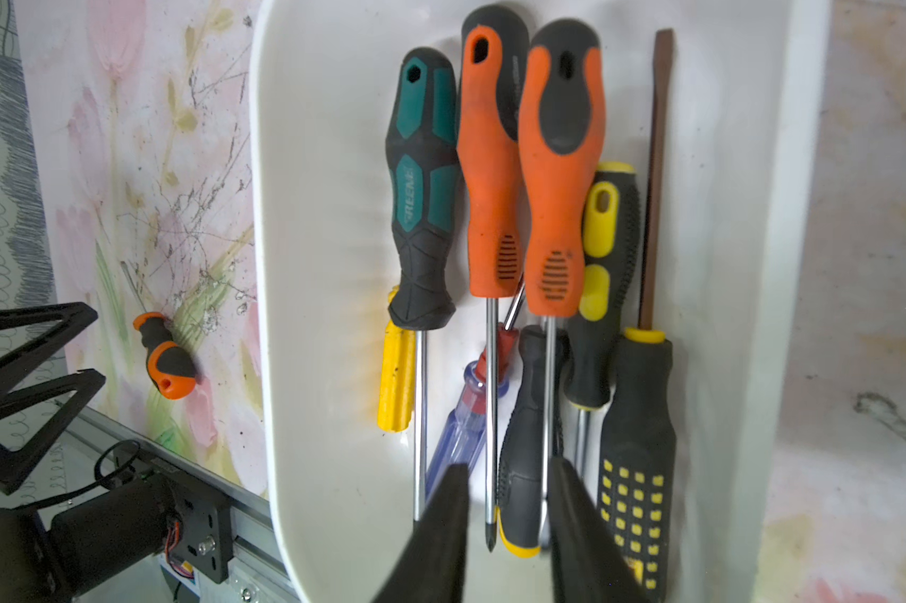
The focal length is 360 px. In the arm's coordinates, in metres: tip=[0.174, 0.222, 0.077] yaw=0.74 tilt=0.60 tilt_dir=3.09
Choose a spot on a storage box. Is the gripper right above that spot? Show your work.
Storage box: at (330, 131)
Where the gripper would land: (561, 410)
Error right in the image: about -0.095 m
Error up in the image: about 0.105 m
Image right, in the arm's axes = (cos(yaw), sin(yaw)) = (cos(0.74), sin(0.74)) = (0.738, 0.674)
Image up, in the arm's axes = (-sin(yaw), cos(yaw)) = (-0.674, 0.738)
Move = error right * image right + error up * image up = -0.095 * (0.738, 0.674) + 0.105 * (-0.674, 0.738) = (-0.141, 0.013) m
Target = tip + move = (0.174, 0.222) + (-0.141, 0.013) = (0.033, 0.235) m
Length of the move = sqrt((-0.141)^2 + 0.013^2) = 0.142 m
Lined up (within 0.02 m)? 0.142 >= 0.02, so no
